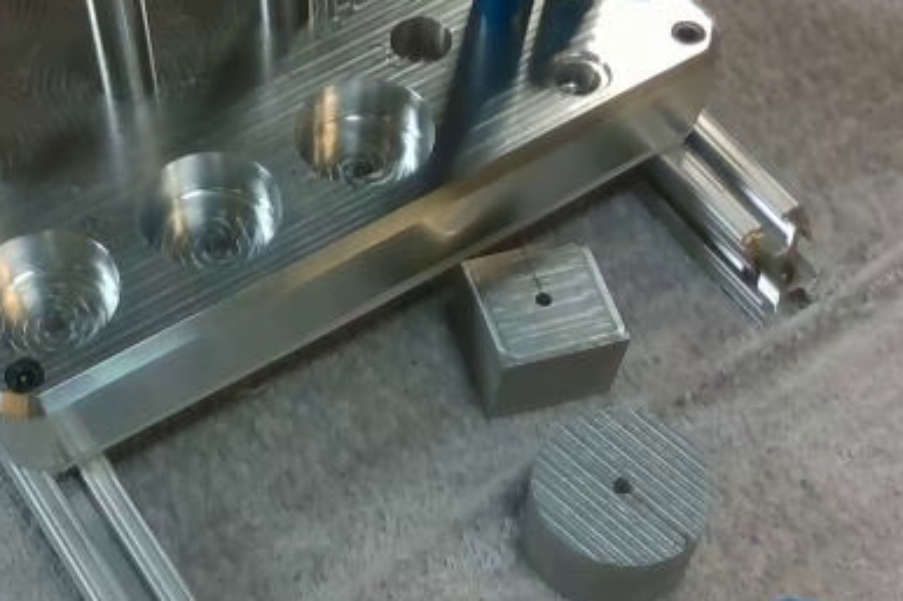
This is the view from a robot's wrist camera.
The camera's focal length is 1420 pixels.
(1) how wide the grey round disc is? Roughly is fine.
Solution: 48mm
(2) how wide the grey square block is? Roughly is fine.
Solution: 46mm
(3) What distance is there between the metal fixture @ (230, 232) and the grey round disc @ (611, 501)? Roughly is fine.
Solution: 129mm
(4) Give an estimate of the distance between the blue cylinder @ (508, 24) and the grey square block @ (541, 328). Roughly is fine.
Solution: 95mm
